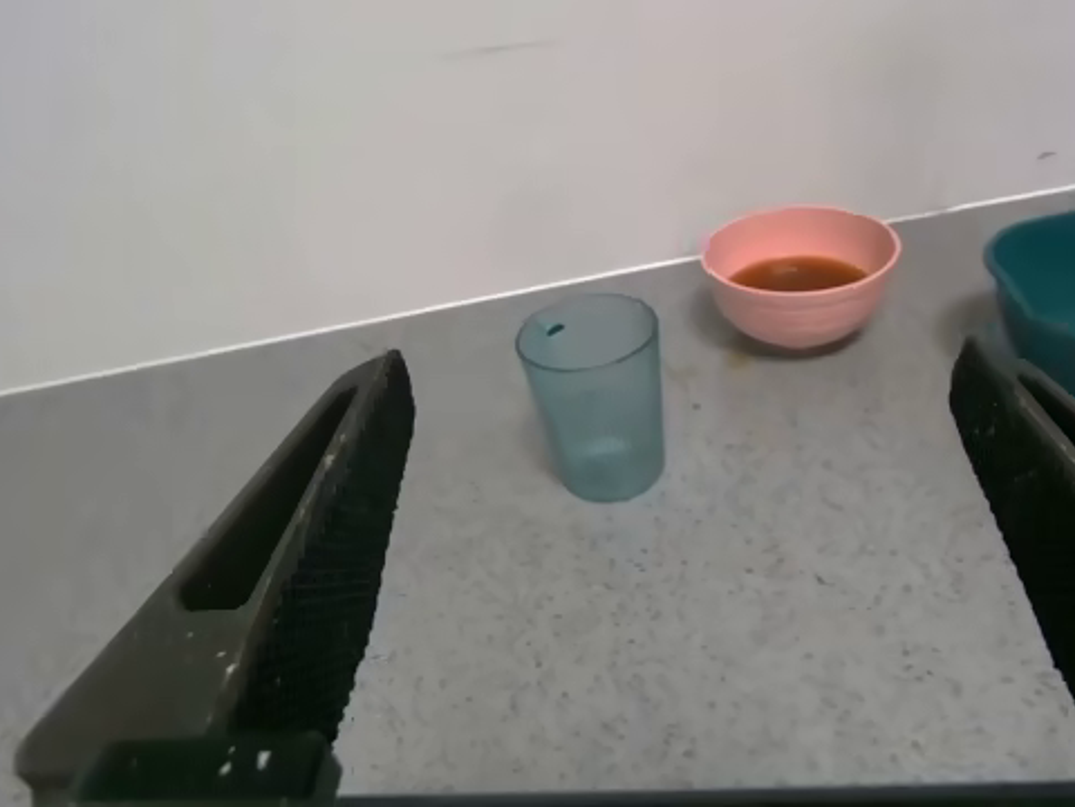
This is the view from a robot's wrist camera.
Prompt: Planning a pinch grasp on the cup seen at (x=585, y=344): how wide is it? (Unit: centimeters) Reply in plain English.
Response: To fit around the cup seen at (x=585, y=344), the fingers should spread 7.1 cm.

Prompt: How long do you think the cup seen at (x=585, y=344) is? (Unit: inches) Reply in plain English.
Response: Measured along its longest side, the cup seen at (x=585, y=344) is about 5.1 in.

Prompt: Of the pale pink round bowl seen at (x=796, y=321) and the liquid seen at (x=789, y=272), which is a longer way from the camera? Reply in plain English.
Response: Comparing the pale pink round bowl seen at (x=796, y=321) with the liquid seen at (x=789, y=272), the object at greater depth is the liquid.

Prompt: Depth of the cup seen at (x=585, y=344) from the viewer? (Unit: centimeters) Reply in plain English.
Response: The distance between the lens and the cup seen at (x=585, y=344) is 47.0 cm.

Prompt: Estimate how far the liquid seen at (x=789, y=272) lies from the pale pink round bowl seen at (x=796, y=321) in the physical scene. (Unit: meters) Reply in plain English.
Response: In the real scene, the pale pink round bowl seen at (x=796, y=321) and the liquid seen at (x=789, y=272) are separated by 0.115 m, point to point.

